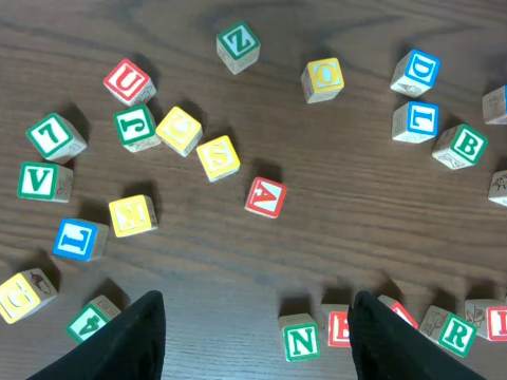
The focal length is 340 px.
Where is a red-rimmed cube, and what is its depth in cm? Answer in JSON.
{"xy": [129, 84], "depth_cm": 29.8}
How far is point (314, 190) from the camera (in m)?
0.333
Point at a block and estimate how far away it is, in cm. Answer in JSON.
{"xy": [23, 295], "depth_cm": 27.3}
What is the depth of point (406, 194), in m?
0.341
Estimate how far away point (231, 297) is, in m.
0.317
